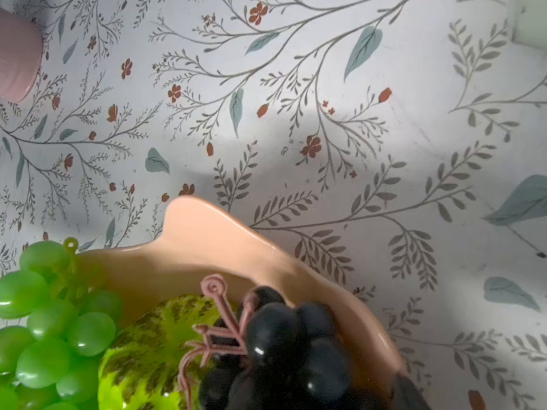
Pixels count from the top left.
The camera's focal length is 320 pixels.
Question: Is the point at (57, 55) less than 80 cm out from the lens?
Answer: yep

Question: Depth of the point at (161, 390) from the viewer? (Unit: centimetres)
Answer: About 13.8 cm from the camera.

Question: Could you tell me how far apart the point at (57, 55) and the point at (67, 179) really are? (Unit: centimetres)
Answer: Around 13.9 cm, point to point.

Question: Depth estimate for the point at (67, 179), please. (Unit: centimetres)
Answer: Looks like 35.3 cm.

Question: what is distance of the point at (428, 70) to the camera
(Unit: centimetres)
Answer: About 15.9 cm from the camera.

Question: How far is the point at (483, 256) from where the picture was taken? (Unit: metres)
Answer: The depth is 0.133 m.

